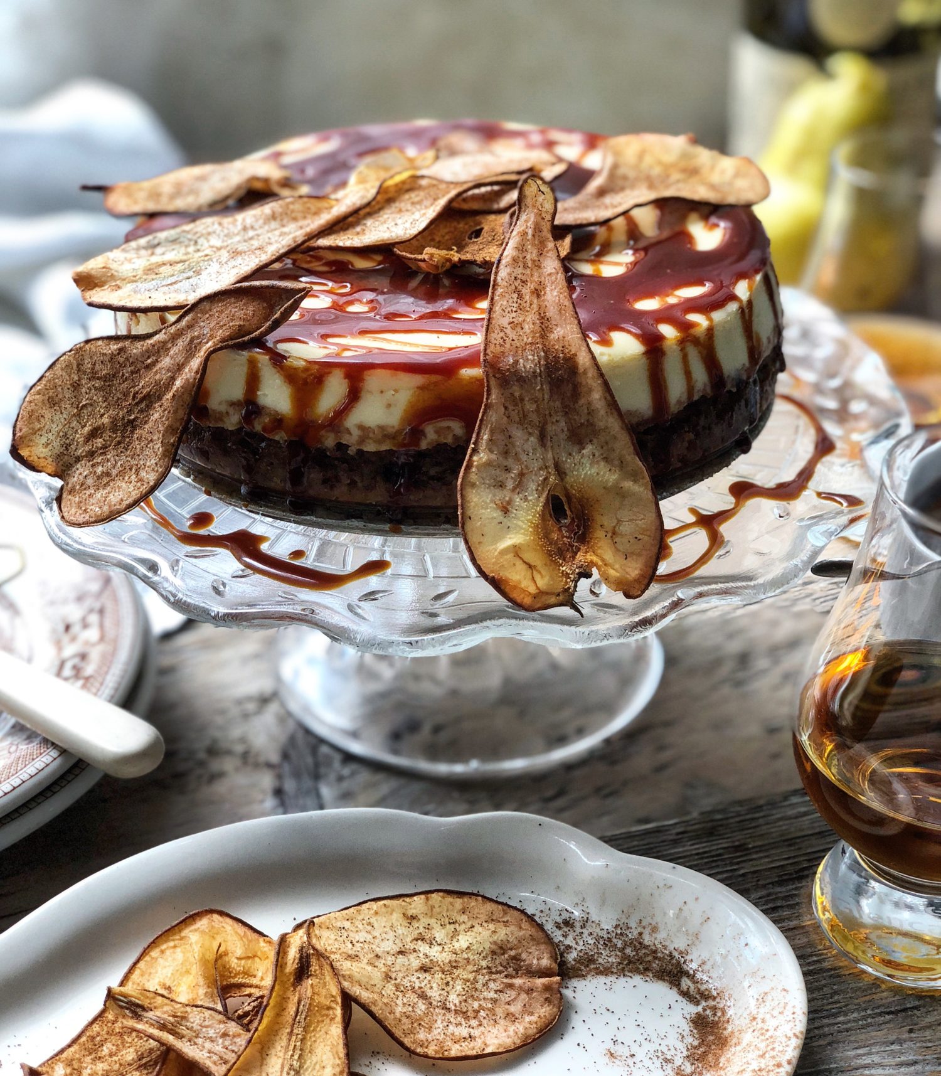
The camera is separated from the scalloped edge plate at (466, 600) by 0.565m.
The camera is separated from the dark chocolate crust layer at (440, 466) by 0.571m.
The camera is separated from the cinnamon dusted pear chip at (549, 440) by 0.540m.
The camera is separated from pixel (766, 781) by 0.623m.
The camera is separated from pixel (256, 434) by 0.581m.
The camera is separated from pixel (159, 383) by 0.561m.
